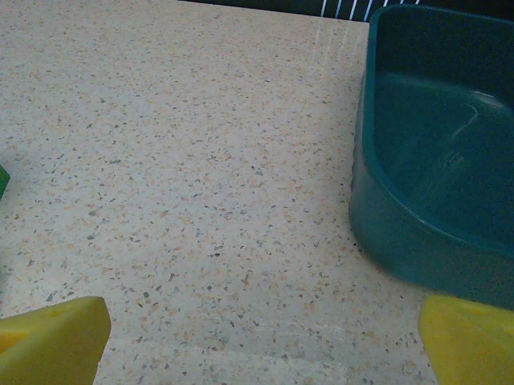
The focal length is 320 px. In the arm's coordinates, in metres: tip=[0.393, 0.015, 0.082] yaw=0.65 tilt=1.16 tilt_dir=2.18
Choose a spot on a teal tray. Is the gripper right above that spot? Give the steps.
Teal tray: pixel (432, 200)
Spot straight below the gripper: (248, 366)
Error right in the picture: about 0.128 m
Error up in the picture: about 0.105 m
Picture right, in the arm's axes = (cos(yaw), sin(yaw)) = (cos(0.65), sin(0.65)) = (0.796, 0.605)
Picture up, in the arm's axes = (-sin(yaw), cos(yaw)) = (-0.605, 0.796)
Move = error right * picture right + error up * picture up = 0.128 * (0.796, 0.605) + 0.105 * (-0.605, 0.796) = (0.038, 0.161) m
New position = tip + move = (0.393, 0.015) + (0.038, 0.161) = (0.431, 0.176) m
Distance to move = sqrt(0.038^2 + 0.161^2) = 0.165 m
Lined up (within 0.02 m)? 0.165 >= 0.02, so no
